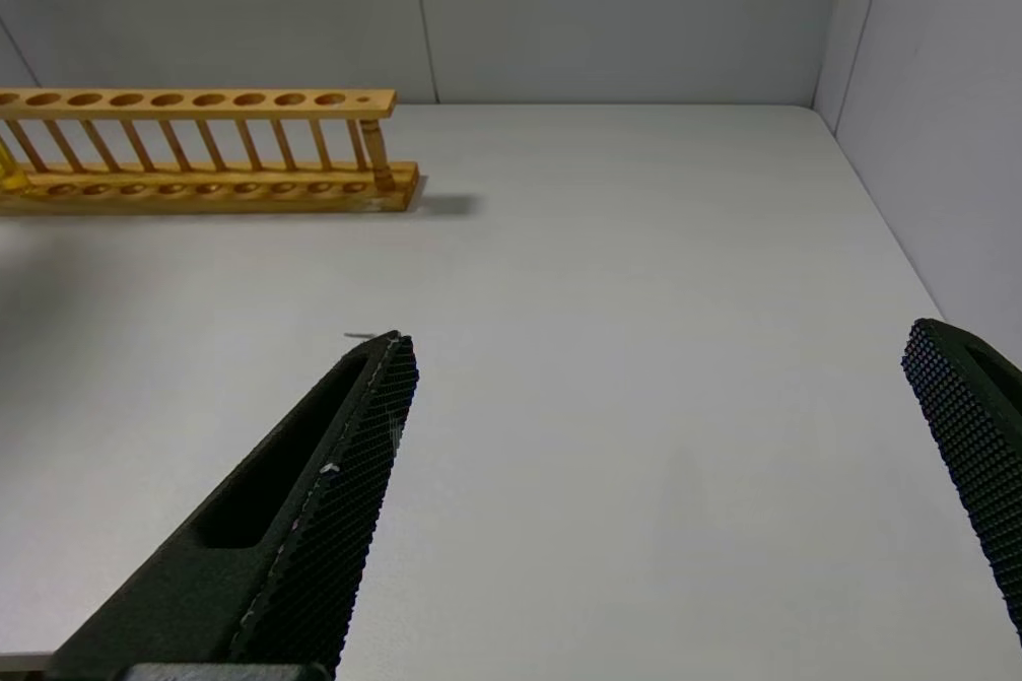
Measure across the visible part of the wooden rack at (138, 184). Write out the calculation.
Actual span ≈ 9.4 cm
Edge pixels: (187, 89), (187, 212)
Span in pixels = 212 - 89 = 123 px
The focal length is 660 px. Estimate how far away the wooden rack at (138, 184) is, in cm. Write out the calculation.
Distance = focal length · actual span / span in pixels = 660 · 9.4 / 123 = 50.4 cm
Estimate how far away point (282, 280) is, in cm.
46.2
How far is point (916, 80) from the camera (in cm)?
54.2
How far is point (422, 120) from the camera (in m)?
0.724
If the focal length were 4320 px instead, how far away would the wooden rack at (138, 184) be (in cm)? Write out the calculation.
Distance = focal length · actual span / span in pixels = 4320 · 9.4 / 123 = 330.1 cm
